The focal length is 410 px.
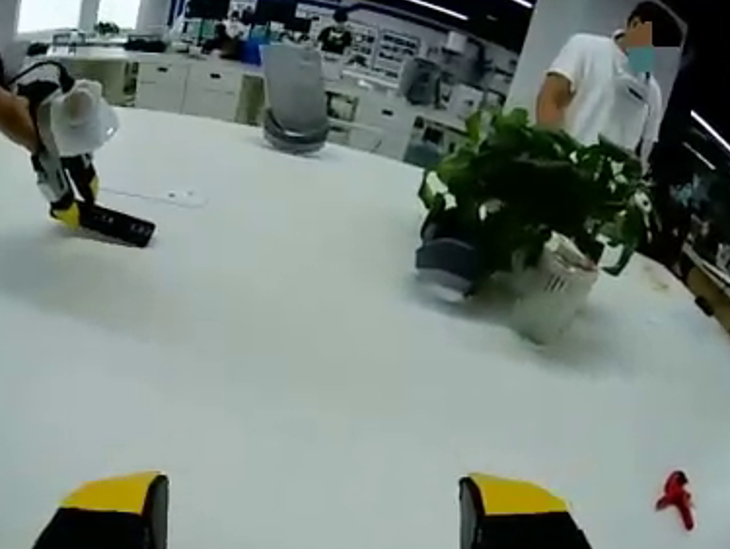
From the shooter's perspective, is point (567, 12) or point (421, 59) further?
point (421, 59)

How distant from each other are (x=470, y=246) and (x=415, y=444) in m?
0.281

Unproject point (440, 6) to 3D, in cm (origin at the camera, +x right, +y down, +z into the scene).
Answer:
(108.5, -346.5, 445.9)

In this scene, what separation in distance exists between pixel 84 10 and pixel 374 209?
5.558m

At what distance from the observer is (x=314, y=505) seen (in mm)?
260

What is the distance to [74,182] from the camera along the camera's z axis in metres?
0.413

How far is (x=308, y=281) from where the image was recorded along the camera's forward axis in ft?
1.649

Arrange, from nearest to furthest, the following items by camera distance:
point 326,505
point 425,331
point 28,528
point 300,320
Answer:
point 28,528 → point 326,505 → point 300,320 → point 425,331

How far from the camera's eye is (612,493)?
33.6 cm

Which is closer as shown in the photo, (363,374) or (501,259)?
(363,374)

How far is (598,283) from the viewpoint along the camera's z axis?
0.856m

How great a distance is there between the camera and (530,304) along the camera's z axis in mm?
534

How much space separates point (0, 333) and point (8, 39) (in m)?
4.944

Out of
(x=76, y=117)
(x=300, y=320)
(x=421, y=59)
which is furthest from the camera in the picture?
(x=421, y=59)

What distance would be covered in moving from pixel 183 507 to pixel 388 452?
0.561ft

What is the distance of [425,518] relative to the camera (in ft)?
0.901

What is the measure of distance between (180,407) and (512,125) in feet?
1.835

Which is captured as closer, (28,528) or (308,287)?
(28,528)

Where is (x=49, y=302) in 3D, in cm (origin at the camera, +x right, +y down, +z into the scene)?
(-31.8, 2.6, 32.7)

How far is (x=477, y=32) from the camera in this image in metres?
4.542

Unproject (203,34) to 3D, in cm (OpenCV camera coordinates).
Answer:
(-183.2, -292.6, 403.4)

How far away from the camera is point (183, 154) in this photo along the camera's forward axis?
0.768 m

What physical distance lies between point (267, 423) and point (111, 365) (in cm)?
14.7
